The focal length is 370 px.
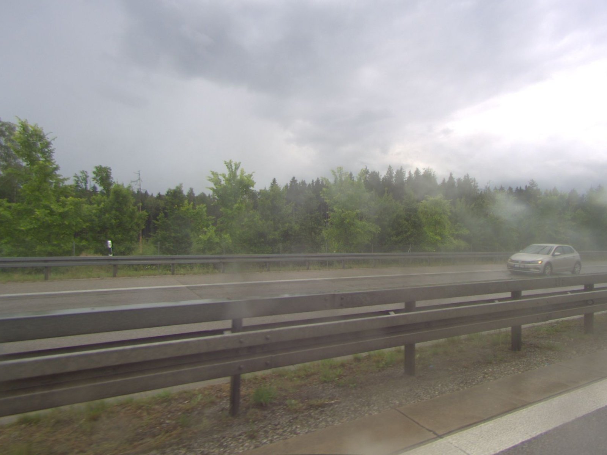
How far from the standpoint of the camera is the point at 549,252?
16967 millimetres

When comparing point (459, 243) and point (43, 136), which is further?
point (459, 243)

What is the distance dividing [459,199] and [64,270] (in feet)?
82.0

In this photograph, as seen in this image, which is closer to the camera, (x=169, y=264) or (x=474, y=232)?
(x=169, y=264)

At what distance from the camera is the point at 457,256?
90.7 feet

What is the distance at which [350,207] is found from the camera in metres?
22.6

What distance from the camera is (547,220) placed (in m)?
33.4

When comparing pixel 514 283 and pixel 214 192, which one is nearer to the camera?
pixel 514 283

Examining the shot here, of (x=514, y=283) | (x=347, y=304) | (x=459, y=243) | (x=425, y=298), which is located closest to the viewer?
(x=347, y=304)

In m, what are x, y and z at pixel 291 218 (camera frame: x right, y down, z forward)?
(-0.62, -0.45, 20.92)

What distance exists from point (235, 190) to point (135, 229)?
5112 mm

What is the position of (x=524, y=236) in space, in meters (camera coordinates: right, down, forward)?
(18.75, 0.73, 30.85)

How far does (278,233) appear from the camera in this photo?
67.9ft

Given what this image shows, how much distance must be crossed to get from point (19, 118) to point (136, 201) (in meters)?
5.07

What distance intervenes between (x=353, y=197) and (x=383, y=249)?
4.26m

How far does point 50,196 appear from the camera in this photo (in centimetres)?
1582

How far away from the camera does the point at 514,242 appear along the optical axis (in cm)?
3042

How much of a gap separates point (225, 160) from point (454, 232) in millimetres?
17466

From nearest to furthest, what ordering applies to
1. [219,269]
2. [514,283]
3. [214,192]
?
[514,283], [219,269], [214,192]

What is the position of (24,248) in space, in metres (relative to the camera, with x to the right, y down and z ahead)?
(-11.37, 0.81, 15.83)

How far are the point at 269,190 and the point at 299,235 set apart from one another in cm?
299

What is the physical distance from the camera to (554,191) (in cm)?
3280

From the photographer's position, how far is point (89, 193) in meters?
16.7
